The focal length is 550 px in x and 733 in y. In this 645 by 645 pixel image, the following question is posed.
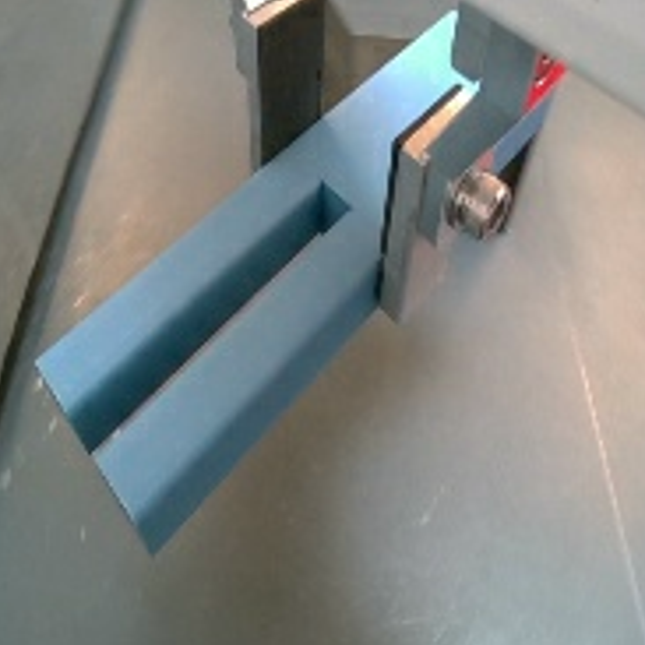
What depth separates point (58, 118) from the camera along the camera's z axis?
0.282m

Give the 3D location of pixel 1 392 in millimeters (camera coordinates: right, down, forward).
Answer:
(-135, 22, 227)

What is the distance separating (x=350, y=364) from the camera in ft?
0.799

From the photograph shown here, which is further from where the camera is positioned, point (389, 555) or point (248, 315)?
point (389, 555)

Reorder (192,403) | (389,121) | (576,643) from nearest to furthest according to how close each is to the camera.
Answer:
(192,403) → (389,121) → (576,643)

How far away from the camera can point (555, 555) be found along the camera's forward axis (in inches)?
8.22

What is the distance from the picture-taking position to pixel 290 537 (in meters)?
0.206

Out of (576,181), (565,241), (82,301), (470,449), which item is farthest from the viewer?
(576,181)

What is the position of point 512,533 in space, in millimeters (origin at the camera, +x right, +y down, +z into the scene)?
(73, 61, 211)

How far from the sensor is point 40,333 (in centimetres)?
24.2

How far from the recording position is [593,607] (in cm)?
20.0

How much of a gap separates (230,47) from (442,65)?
21.1cm

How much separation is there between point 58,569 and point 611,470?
8.54 inches

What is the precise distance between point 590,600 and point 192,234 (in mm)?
171

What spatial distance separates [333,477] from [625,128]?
25.0cm

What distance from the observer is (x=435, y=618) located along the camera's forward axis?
0.640ft

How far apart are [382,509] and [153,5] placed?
300 mm

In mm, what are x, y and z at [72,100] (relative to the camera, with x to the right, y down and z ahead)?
(-135, -90, 293)

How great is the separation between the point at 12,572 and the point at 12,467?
33 millimetres

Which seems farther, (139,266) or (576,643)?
(139,266)

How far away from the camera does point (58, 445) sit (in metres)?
0.217

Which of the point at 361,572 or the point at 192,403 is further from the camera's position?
the point at 361,572

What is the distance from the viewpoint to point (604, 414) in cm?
23.9
